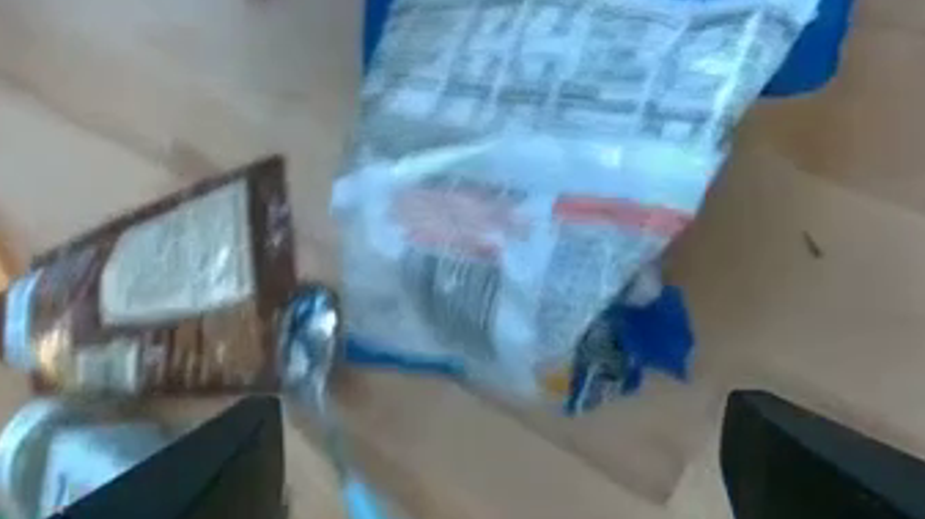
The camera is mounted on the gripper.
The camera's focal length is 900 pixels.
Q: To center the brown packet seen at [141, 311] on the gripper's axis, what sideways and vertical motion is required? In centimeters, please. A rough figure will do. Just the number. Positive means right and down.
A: (-12, 6)
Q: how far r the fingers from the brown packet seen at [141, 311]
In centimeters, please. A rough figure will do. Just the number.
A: 24
